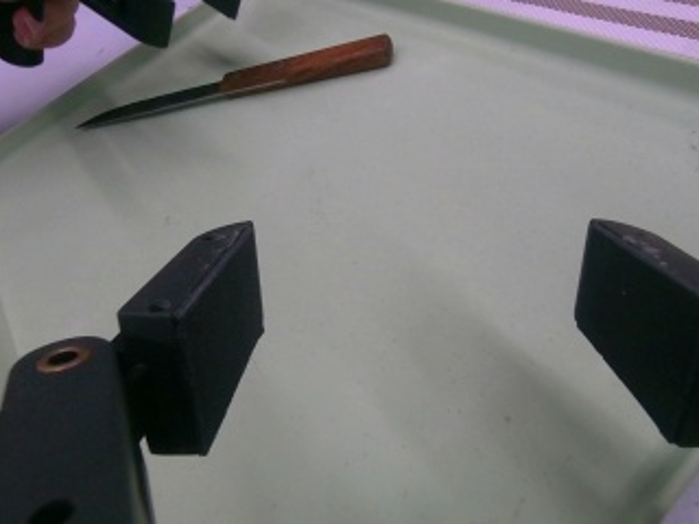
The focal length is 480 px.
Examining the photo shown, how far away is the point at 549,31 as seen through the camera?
202 millimetres

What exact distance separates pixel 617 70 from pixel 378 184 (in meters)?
0.11

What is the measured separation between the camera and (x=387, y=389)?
0.14 m

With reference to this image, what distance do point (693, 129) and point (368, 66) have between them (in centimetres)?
15.1

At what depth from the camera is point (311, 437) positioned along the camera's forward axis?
14.3 centimetres

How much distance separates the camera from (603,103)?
0.590 ft

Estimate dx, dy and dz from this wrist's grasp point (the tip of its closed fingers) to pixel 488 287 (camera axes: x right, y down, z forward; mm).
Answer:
(28, 2, 40)

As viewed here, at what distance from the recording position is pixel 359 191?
0.20 metres

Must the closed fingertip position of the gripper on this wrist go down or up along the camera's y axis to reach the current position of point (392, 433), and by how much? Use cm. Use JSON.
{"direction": "down", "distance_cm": 4.3}

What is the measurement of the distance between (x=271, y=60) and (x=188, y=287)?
244 mm

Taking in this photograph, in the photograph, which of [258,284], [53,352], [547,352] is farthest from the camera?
[547,352]

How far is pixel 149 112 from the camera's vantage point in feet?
0.97

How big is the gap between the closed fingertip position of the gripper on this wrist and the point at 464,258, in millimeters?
55

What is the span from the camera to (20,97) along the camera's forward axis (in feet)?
1.24

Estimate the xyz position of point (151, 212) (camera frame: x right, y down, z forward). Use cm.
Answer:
(-9.5, -2.4, 23.7)

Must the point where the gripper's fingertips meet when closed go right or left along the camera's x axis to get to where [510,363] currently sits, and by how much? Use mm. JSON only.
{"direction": "right", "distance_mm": 29}

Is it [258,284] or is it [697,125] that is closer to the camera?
[258,284]

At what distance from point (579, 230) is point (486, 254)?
32mm

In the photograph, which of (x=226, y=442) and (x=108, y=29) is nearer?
(x=226, y=442)

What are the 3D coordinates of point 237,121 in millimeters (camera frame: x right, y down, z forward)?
(-60, -76, 259)

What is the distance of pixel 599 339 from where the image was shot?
0.10 meters

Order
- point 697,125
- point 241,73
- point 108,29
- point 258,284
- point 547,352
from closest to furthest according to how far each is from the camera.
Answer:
point 258,284 → point 547,352 → point 697,125 → point 241,73 → point 108,29

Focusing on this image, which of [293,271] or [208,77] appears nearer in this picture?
[293,271]

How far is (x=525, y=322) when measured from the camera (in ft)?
0.46

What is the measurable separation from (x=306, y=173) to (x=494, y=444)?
14.0 centimetres

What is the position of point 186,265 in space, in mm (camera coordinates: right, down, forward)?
(-28, 1, 84)

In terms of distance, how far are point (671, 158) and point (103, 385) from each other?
0.18 meters
